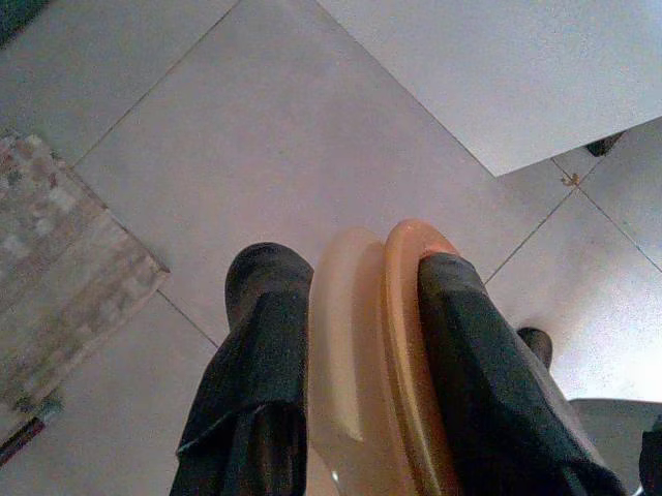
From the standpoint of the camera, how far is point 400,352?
2.72 inches

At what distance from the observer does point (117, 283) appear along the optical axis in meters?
0.631

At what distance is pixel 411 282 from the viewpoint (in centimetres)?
8.0

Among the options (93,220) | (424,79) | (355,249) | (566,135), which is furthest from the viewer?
(93,220)

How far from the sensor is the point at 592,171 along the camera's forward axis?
636 millimetres

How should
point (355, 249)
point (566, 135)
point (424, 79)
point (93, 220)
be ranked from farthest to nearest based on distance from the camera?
1. point (93, 220)
2. point (424, 79)
3. point (566, 135)
4. point (355, 249)

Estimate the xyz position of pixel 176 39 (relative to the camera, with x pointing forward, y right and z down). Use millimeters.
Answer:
(631, -240, -318)

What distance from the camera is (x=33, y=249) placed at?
624mm

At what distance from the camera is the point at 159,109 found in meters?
0.634

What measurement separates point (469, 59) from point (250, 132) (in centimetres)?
33.1

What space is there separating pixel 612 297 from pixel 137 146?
76.6 cm

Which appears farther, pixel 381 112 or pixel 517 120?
pixel 381 112

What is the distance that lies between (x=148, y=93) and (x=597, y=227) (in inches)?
28.26

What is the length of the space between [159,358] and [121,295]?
0.112 m

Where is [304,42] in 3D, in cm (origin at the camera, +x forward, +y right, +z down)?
(62.9, -4.5, -31.2)

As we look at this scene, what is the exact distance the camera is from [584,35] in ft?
1.031

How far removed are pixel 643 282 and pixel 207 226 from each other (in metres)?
0.677

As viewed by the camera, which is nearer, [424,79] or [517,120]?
[517,120]

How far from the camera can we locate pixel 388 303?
0.074 meters

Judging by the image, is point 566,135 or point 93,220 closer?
point 566,135

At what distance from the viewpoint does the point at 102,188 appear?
63.2 centimetres

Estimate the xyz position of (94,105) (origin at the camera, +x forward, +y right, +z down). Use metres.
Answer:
(0.631, -0.364, -0.218)

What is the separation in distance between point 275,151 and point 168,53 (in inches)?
8.74
